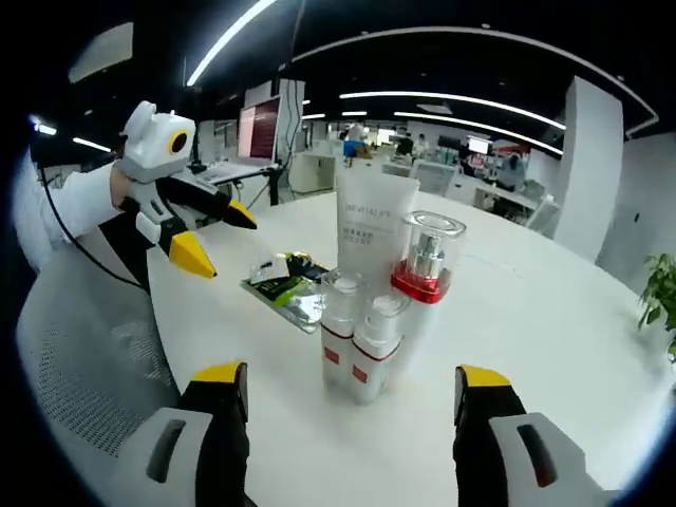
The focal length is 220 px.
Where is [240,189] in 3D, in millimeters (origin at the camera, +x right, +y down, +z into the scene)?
(-530, -353, 927)

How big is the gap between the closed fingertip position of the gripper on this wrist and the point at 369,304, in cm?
3.1

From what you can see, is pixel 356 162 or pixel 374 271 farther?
pixel 356 162

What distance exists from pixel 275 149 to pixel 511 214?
3.297m

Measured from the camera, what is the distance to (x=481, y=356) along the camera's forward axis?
0.234 metres

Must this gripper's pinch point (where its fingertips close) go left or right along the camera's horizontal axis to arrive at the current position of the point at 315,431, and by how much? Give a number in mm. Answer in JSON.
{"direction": "left", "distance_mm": 43}

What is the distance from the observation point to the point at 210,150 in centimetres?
370.9

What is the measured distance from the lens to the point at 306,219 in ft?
1.967

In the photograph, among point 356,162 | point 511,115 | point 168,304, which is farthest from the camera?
point 511,115

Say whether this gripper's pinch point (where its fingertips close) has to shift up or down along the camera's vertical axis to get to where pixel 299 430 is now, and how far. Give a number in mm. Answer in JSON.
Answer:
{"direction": "down", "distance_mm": 93}

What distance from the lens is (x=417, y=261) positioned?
0.135 meters

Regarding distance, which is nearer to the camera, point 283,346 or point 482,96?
point 283,346

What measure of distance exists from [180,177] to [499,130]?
614.3cm

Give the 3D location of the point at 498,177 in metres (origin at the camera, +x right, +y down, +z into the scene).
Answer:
(2.149, -1.259, 2.589)

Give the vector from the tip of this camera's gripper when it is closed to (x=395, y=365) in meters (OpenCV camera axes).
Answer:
(0.025, 0.030, 0.043)

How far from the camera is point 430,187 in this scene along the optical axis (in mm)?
1817

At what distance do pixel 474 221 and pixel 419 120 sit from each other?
520.6 centimetres

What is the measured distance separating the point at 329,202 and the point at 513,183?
3.117 metres

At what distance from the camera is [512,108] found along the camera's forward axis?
9.196 feet

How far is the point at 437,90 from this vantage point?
11.019 feet

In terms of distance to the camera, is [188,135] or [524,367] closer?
[188,135]

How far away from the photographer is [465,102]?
356.4 cm

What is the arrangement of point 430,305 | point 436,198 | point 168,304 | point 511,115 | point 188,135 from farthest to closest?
point 511,115 > point 436,198 > point 168,304 > point 188,135 > point 430,305

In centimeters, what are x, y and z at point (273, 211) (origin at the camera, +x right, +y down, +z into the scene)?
(-24.2, -16.0, 64.5)

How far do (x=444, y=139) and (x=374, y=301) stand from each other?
5.698m

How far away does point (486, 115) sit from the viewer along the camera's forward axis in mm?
3711

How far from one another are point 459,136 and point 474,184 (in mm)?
3347
